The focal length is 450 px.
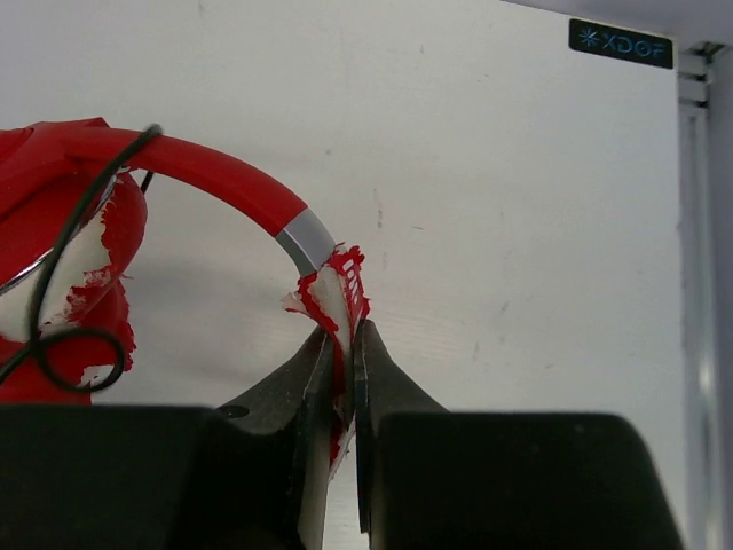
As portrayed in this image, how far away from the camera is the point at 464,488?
3.1cm

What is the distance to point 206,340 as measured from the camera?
336mm

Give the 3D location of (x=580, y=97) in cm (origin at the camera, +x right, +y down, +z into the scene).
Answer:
(19.9, -17.1, 41.4)

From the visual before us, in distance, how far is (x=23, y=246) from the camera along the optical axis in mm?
124

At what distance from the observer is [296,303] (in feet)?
0.41

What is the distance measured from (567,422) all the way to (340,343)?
0.283 ft

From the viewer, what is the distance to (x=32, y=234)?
125 millimetres

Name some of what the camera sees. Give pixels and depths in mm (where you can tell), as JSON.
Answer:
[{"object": "metal rail", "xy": [702, 229], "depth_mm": 432}, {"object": "headband", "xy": [225, 174], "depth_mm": 123}, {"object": "black cable", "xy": [70, 343]}]

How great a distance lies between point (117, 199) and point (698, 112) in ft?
1.78

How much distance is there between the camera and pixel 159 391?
32.6cm

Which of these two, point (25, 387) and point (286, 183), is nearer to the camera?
point (25, 387)

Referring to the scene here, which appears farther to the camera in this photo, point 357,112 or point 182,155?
point 357,112

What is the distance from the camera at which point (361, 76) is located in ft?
1.27

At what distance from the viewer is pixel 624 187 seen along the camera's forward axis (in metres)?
0.41

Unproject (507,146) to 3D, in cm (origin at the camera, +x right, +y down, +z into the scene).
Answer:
(12.5, -12.0, 39.6)

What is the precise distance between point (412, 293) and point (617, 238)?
0.20m

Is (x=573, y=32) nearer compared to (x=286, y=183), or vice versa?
(x=286, y=183)

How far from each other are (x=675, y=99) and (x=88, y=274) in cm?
51.4
